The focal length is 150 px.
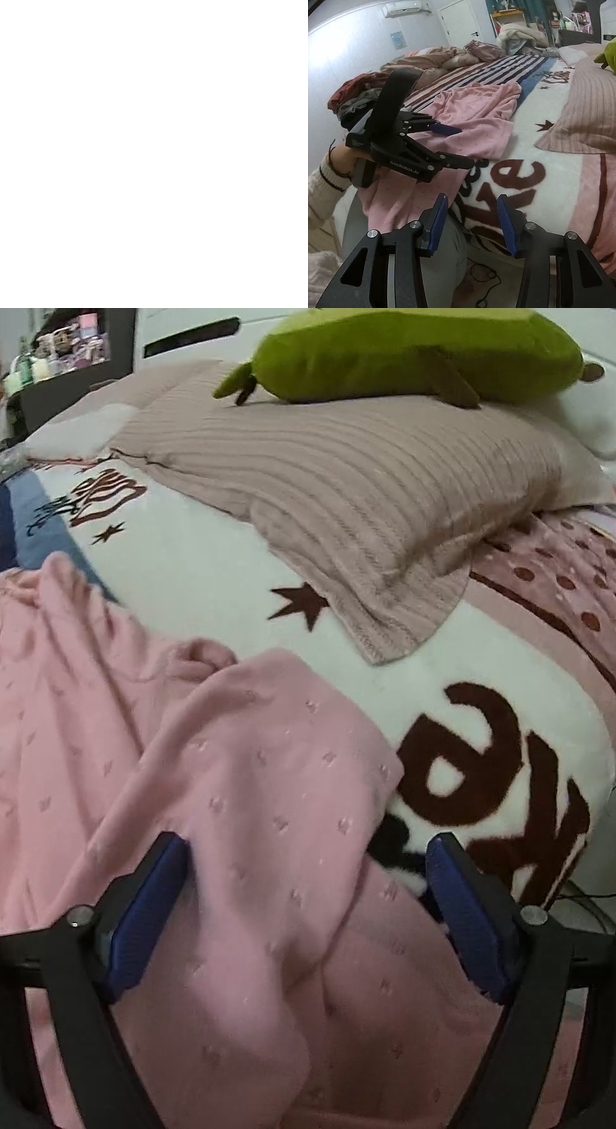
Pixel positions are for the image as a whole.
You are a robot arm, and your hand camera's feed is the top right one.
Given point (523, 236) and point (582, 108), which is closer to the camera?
point (523, 236)

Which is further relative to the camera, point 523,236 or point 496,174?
point 496,174

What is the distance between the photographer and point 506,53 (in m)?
1.459

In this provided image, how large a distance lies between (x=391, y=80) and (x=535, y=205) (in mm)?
201

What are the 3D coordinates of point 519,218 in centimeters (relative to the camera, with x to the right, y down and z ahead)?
(3.6, 4.1, 8.1)

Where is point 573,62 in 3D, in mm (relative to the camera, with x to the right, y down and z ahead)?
(576, -500, 482)

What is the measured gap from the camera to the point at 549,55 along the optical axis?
2.624 ft

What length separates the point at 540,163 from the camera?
17.9cm

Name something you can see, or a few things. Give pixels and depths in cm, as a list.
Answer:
- blanket (521, 154): 20.8 cm

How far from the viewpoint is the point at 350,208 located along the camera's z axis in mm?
240

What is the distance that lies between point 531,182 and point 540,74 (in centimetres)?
55.6

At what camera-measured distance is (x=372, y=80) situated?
1.310 feet

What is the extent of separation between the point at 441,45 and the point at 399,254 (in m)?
3.852

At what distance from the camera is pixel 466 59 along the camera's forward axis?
1.022 metres

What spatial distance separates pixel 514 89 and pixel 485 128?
0.194 m

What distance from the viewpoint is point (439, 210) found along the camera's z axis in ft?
0.314

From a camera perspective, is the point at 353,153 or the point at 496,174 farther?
the point at 496,174

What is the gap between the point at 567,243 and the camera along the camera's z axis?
5.2cm
